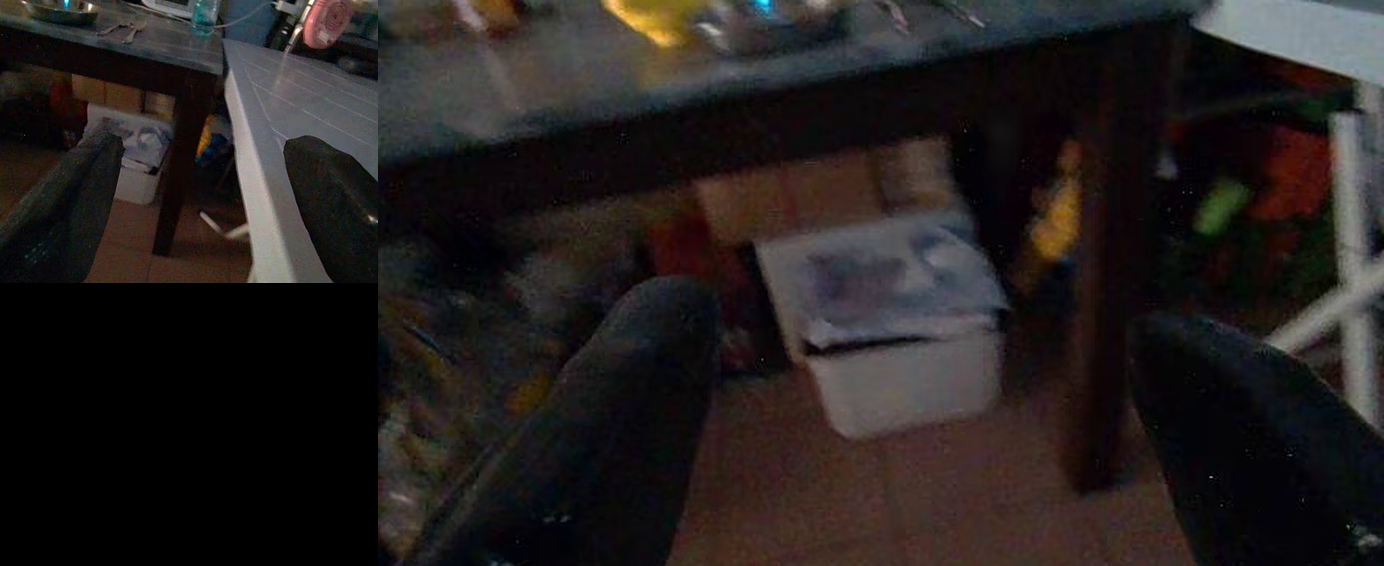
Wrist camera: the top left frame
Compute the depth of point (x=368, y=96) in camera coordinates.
Approx. 51.4 centimeters.
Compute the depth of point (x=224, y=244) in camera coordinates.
Approx. 95.4 centimeters.
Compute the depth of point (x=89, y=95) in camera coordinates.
Approx. 103.9 centimeters.
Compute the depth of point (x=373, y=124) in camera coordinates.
Approx. 37.6 centimeters.
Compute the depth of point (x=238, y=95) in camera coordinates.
Approx. 36.7 centimeters.
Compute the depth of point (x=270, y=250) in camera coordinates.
Approx. 16.6 centimeters.
